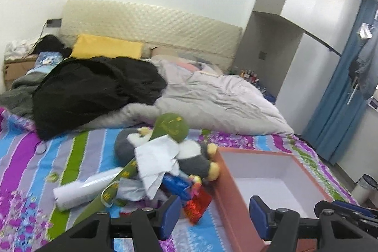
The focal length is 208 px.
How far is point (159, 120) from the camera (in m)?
0.58
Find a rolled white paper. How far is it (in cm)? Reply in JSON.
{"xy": [83, 191], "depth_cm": 41.7}
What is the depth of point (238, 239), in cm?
45.2
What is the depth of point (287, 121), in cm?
240.0
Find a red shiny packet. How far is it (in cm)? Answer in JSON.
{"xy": [196, 206], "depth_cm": 50.8}
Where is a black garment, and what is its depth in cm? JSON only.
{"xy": [92, 89], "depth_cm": 59.7}
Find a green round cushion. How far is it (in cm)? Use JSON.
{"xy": [172, 126], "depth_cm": 57.9}
